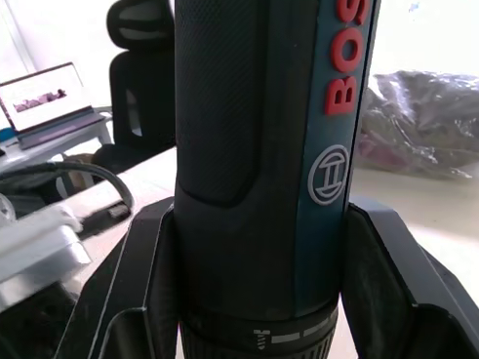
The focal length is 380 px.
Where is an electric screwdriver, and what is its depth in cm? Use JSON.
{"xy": [274, 35], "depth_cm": 5.8}
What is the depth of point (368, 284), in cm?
7.0
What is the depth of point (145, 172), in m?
0.674
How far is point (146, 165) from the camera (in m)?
0.701
